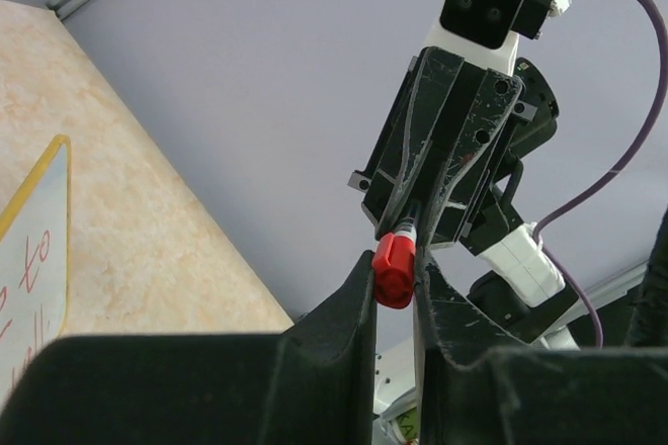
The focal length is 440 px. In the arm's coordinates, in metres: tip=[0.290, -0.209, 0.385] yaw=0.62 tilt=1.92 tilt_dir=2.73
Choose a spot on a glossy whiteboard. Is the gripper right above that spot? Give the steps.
Glossy whiteboard: pixel (15, 270)
Where the gripper would land: below the picture
Offset right in the picture ≈ -0.094 m
Offset up in the picture ≈ 0.101 m
Picture right, in the arm's axes = (cos(yaw), sin(yaw)) = (cos(0.62), sin(0.62)) = (0.814, 0.581)
Picture up, in the arm's axes = (-sin(yaw), cos(yaw)) = (-0.581, 0.814)
Move = offset right × picture right + offset up × picture up = -0.094 × (0.814, 0.581) + 0.101 × (-0.581, 0.814) = (-0.135, 0.028) m
Target = tip + move = (0.290, -0.209) + (-0.135, 0.028) = (0.155, -0.181) m
Length of the move = √((-0.135)² + 0.028²) = 0.138 m
Lined up (within 0.02 m)? 0.138 ≥ 0.02, so no
